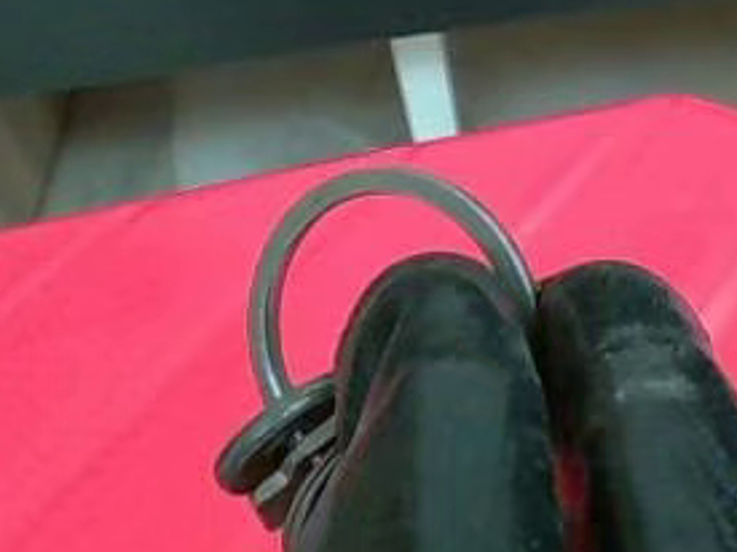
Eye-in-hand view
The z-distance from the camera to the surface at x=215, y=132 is 101.8 centimetres.
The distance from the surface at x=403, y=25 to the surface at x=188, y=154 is 34.8 centimetres.
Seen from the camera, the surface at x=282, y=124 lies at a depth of 100.9 centimetres.
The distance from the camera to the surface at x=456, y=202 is 11.4 centimetres.
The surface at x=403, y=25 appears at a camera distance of 71.3 centimetres.
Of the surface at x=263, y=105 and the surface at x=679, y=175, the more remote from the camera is the surface at x=263, y=105.
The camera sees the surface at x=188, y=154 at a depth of 100.4 centimetres.
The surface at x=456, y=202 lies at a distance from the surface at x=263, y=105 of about 93.8 centimetres.
